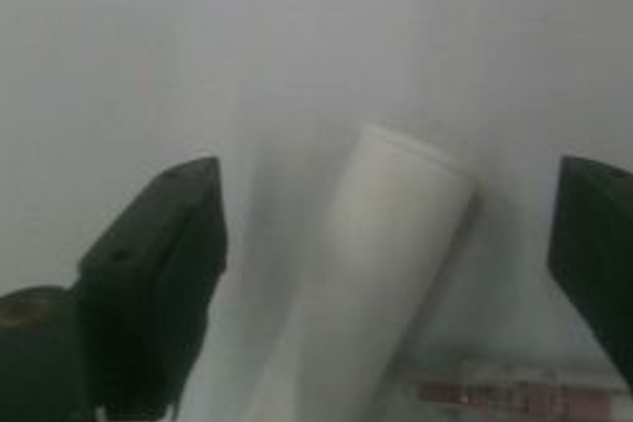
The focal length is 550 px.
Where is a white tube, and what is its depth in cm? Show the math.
Position in the image: (400, 199)
Edge pixels: (300, 290), (398, 339)
Size in the image = sqrt((398 - 300)^2 + (339 - 290)^2) = 110 px
Actual size ≈ 2.4 cm
Distance from the camera = focal length * actual size / size in the image = 550 * 2.4 / 110 = 12.0 cm
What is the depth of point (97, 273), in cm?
6.4
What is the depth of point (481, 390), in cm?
11.5
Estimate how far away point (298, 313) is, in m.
0.12
